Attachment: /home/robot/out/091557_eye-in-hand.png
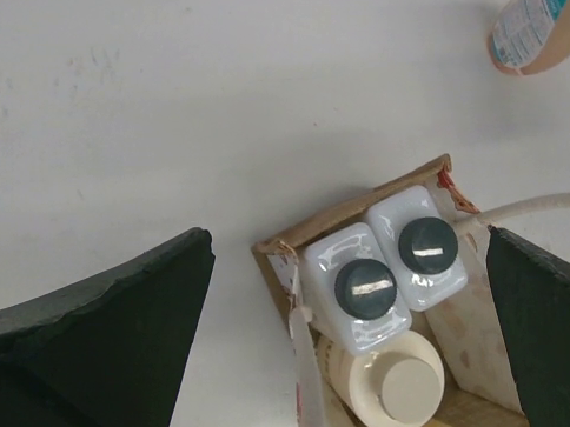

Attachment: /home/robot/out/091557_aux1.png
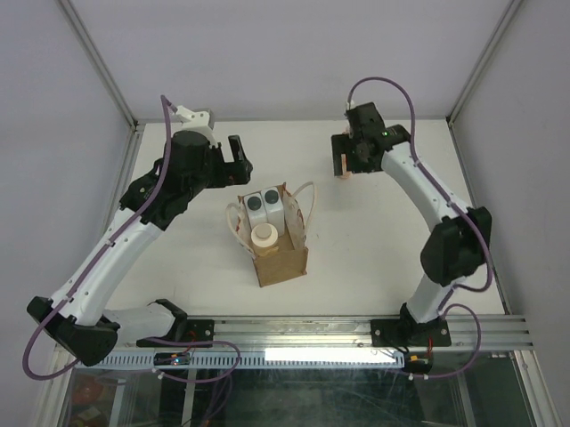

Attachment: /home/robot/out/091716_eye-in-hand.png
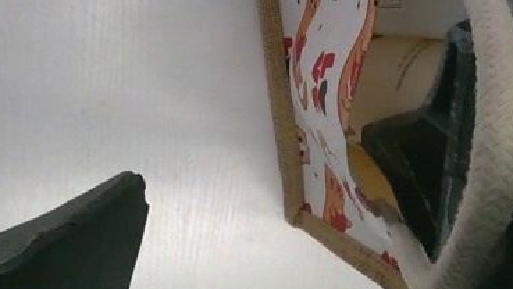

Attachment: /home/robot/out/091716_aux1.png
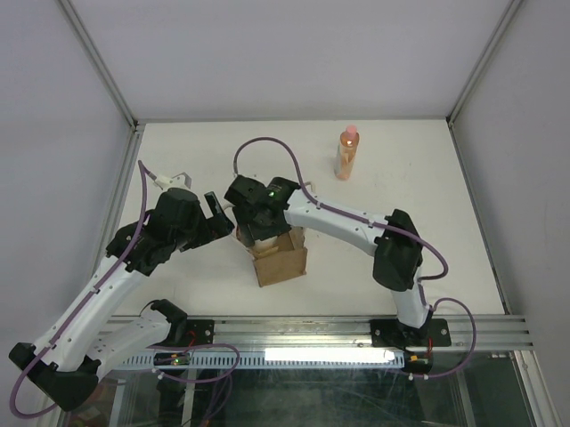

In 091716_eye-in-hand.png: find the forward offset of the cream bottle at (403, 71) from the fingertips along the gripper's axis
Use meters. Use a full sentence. In the gripper's forward direction, the gap from the tips to the cream bottle at (403, 71) measures 0.084 metres.
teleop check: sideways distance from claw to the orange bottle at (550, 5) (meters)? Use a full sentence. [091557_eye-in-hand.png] The horizontal offset in the image from the tool tip to the orange bottle at (550, 5) is 0.184 metres to the right.
